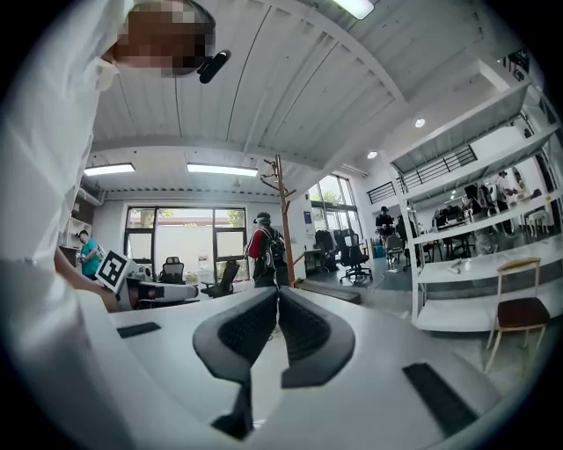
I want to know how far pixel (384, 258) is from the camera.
392 centimetres
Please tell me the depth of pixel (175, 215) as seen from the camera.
323 centimetres
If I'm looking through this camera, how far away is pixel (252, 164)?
263 centimetres
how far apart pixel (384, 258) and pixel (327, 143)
425 centimetres
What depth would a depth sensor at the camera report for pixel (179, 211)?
330 centimetres
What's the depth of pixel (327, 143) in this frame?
220 centimetres
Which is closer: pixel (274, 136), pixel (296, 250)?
pixel (274, 136)
